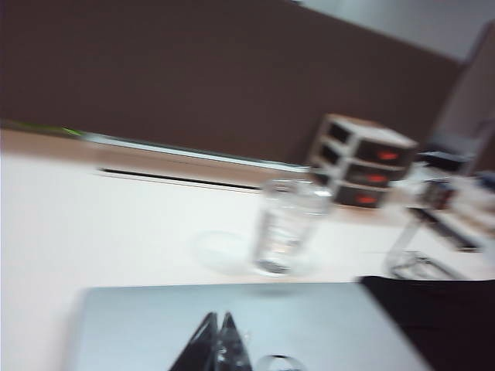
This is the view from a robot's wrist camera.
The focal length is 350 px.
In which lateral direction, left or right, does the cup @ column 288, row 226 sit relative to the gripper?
Right.
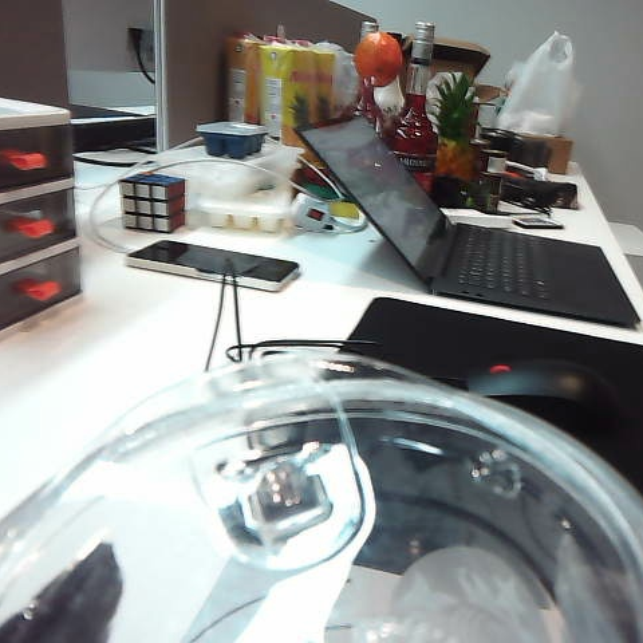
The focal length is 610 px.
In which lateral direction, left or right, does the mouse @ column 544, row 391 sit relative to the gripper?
Right.
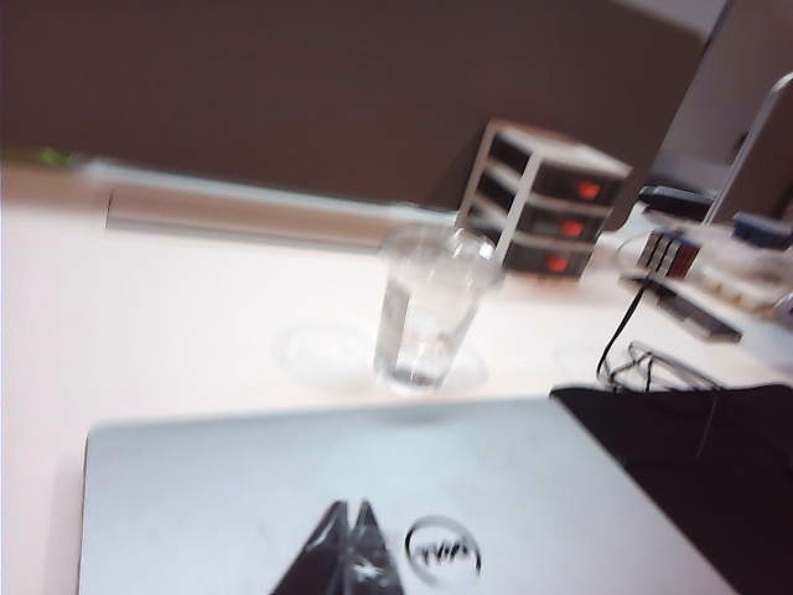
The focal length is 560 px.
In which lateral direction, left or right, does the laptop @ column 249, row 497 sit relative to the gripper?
Left.
